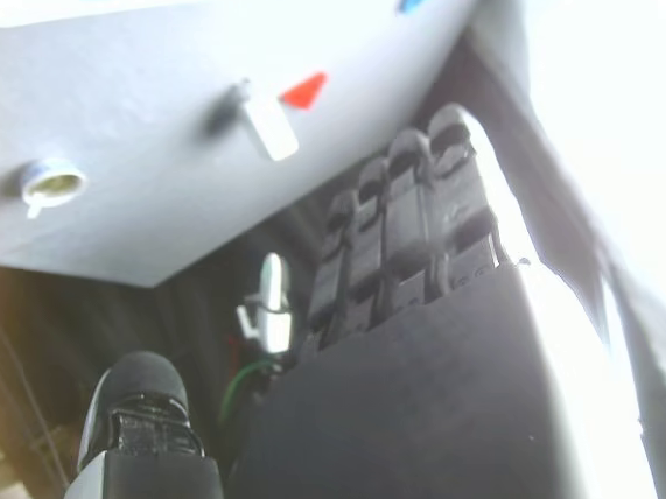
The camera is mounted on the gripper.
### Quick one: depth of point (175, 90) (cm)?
The camera is 31.7 centimeters from point (175, 90).

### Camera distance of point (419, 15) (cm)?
Maybe 44.7 centimeters.

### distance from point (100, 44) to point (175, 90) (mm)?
They're about 75 millimeters apart.

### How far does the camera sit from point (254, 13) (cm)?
Close to 29.6 centimeters.

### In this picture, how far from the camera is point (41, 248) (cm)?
It's 39.2 centimeters away.

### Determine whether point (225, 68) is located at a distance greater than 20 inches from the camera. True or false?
false

